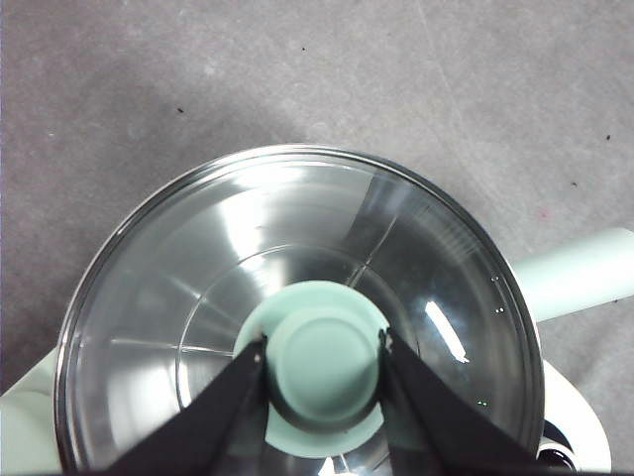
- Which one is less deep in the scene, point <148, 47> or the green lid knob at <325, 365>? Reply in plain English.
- The green lid knob at <325, 365> is closest.
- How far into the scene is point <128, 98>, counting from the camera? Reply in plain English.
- Approximately 32.0 cm.
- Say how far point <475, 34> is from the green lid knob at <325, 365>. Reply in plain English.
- Just about 34.7 cm.
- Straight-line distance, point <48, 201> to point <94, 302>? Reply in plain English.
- Roughly 18.7 cm in a straight line.
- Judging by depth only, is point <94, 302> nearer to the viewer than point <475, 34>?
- yes
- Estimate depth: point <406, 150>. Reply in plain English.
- Roughly 33.5 cm from the viewpoint.
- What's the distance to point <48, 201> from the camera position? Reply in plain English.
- About 29.7 cm.
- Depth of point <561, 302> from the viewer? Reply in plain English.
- Roughly 19.6 cm.
